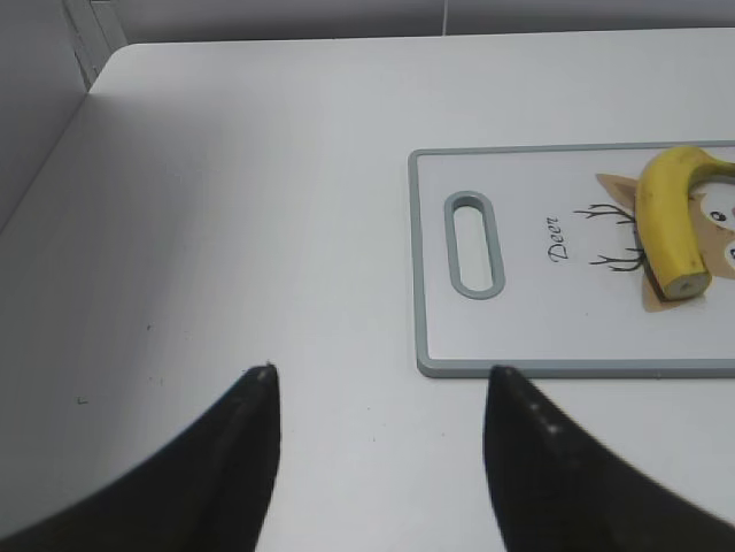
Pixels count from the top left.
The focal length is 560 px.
What distance separates the cutting board near (528, 312) from the camera, in cm? Answer in JSON.
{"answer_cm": 40.7}
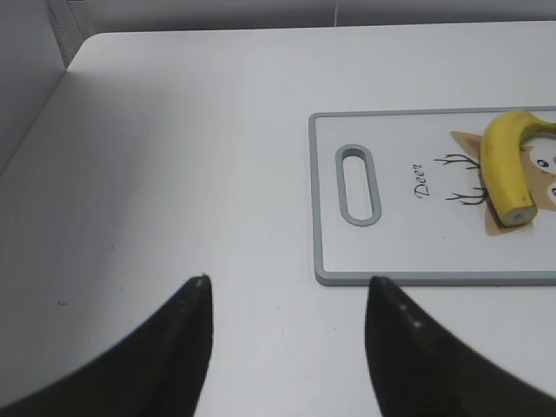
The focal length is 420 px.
What distance separates the board near (382, 253) from the camera, in cm? Answer in JSON.
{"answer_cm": 39.6}
